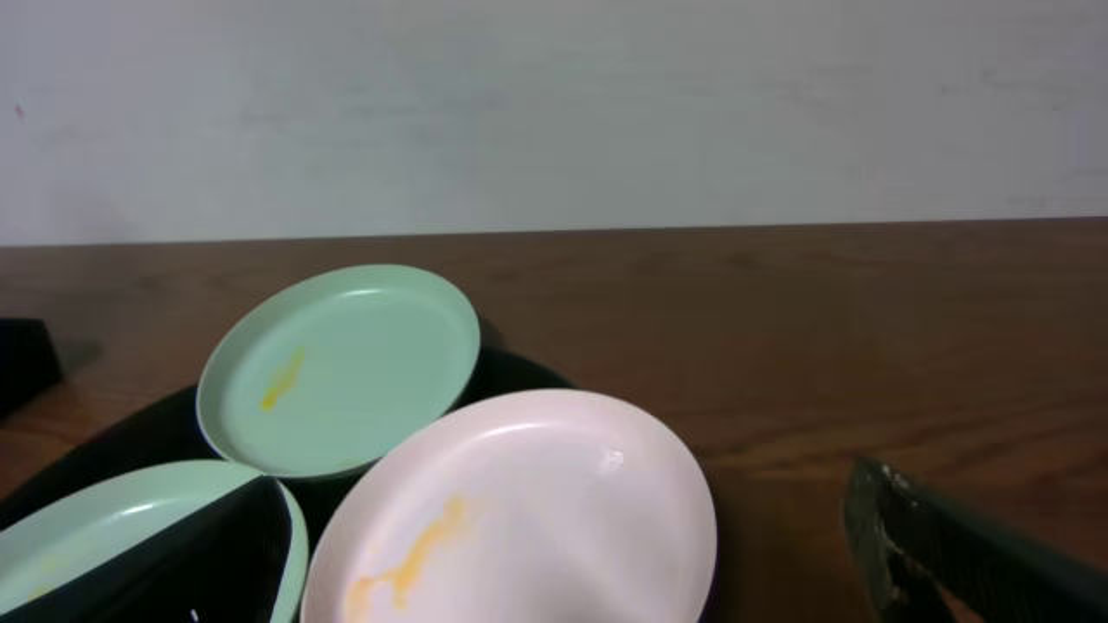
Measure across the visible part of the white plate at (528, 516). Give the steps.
Real span ~ 17.8 cm
Edges: (341, 506), (712, 506)
Span in the image = 712 - 341 = 371 px
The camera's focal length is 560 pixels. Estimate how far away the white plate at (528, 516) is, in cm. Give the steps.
Depth = focal length * real span / span in the image = 560 * 17.8 / 371 = 26.9 cm
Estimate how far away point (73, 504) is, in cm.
29.4
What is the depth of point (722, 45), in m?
0.50
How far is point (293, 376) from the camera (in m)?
0.38
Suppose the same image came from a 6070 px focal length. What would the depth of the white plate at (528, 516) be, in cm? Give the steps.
Depth = focal length * real span / span in the image = 6070 * 17.8 / 371 = 291.2 cm
